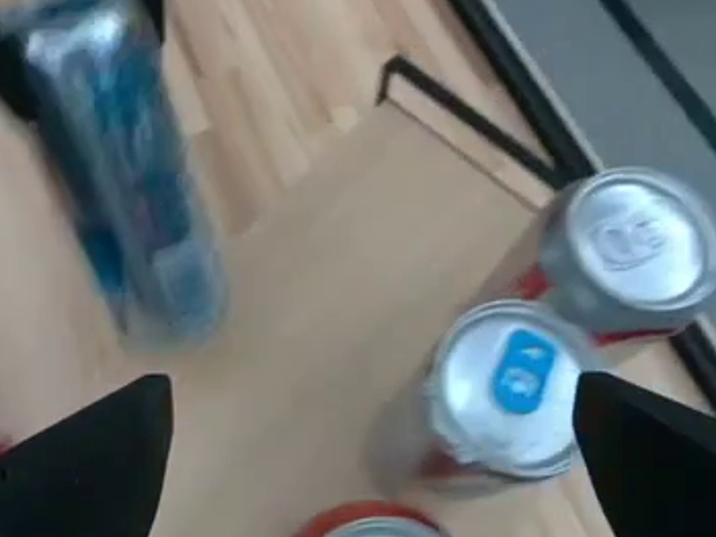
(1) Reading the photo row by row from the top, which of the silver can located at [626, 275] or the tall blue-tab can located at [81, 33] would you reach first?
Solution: The tall blue-tab can.
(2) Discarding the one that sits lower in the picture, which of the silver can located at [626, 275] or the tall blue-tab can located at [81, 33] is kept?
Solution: The tall blue-tab can.
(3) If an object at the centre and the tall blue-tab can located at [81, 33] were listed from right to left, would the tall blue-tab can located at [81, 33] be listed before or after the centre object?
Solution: After.
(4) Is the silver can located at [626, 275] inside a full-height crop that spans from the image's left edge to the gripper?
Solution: No.
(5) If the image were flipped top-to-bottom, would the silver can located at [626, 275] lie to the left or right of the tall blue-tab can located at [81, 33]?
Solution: Right.
